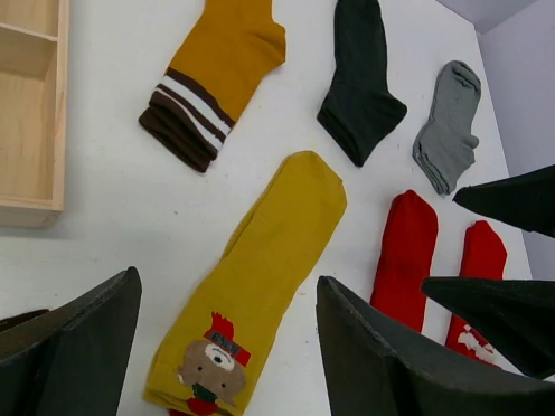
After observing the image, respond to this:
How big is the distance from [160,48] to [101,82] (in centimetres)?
7.0

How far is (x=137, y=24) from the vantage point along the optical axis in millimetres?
376

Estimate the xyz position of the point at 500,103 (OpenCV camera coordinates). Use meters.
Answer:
(0.394, -0.184, 0.812)

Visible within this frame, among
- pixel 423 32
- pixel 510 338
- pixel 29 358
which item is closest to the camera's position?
pixel 29 358

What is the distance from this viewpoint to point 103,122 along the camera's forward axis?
332mm

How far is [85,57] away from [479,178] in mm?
573

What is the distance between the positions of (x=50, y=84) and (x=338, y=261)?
0.302 m

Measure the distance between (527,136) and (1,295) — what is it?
801mm

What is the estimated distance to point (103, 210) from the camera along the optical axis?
31.3 cm

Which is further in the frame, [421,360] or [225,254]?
[225,254]

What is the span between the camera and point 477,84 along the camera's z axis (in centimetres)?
71.2

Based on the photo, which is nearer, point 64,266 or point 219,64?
point 64,266

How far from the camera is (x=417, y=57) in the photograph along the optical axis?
66.3 cm

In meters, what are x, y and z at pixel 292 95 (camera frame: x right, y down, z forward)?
(0.015, -0.119, 0.475)

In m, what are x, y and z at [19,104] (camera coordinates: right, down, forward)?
(-0.179, -0.072, 0.293)

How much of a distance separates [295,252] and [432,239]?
218 mm

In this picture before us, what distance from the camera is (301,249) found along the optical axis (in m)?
0.410

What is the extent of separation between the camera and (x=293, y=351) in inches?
15.08

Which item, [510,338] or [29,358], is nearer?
[29,358]

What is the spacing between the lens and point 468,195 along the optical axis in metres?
0.318

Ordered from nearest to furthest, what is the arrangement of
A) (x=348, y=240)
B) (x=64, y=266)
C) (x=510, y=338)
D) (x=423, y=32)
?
(x=510, y=338) < (x=64, y=266) < (x=348, y=240) < (x=423, y=32)

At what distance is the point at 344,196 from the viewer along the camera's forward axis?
0.463 meters
